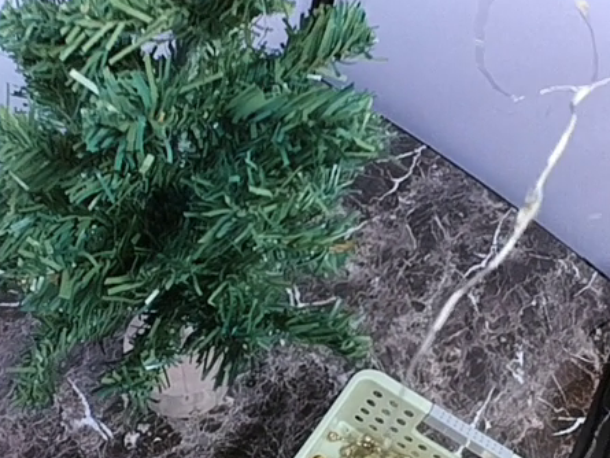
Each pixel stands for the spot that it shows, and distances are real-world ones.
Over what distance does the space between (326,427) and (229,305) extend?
0.179 m

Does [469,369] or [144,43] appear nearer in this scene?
[144,43]

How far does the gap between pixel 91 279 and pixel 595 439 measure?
0.523 metres

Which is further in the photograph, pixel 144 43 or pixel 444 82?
pixel 444 82

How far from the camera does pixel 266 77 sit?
19.4 centimetres

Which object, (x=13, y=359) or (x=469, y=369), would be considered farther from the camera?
(x=469, y=369)

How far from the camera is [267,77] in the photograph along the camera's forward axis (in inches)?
7.59

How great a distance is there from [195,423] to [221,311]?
0.240 meters

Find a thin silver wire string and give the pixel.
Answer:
[528, 207]

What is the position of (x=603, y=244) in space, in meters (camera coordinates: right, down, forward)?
(0.493, 0.020, 0.669)

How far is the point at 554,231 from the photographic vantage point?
2.389 feet

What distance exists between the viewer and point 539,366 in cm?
48.0

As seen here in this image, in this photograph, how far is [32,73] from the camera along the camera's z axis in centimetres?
15.5

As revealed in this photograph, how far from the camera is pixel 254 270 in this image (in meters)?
0.182

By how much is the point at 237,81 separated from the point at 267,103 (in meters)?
0.019

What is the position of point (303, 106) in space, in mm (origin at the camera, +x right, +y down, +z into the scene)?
(-1, -46, 171)

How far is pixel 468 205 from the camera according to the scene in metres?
0.664

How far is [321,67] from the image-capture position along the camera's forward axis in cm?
19.6
